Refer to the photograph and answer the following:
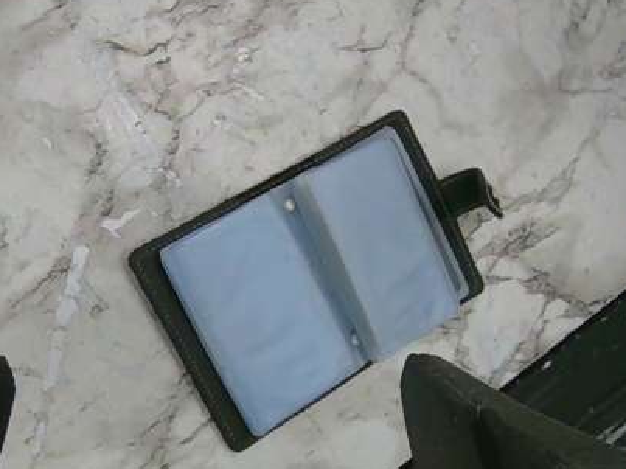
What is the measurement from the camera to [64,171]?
28.0 centimetres

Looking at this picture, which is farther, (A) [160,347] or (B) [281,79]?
(B) [281,79]

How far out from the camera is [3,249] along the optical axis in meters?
0.267

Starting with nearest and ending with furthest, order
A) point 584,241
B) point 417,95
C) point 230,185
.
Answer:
point 230,185, point 417,95, point 584,241

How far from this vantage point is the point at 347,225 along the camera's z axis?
1.044 ft

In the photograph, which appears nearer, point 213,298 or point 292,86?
point 213,298

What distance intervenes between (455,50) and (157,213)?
18.2cm

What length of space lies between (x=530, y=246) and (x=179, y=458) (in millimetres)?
220

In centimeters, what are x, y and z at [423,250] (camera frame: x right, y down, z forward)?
(5.3, 0.9, 33.7)

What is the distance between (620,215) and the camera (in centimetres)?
41.0

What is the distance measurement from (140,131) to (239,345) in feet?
0.344

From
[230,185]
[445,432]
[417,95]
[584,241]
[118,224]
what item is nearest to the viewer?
[445,432]

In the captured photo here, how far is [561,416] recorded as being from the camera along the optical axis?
384 mm

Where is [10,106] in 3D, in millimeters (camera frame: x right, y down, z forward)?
(-126, -54, 273)

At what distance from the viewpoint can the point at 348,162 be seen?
0.323 m

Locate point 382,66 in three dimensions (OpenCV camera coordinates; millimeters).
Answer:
(34, -84, 349)

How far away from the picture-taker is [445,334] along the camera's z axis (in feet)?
1.164

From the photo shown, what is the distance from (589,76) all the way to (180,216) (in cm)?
25.2

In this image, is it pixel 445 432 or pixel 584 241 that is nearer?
pixel 445 432

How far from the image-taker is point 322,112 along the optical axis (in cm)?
33.3

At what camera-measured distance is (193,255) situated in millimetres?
292

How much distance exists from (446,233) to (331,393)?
0.100 meters

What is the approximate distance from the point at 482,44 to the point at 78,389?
0.271 m
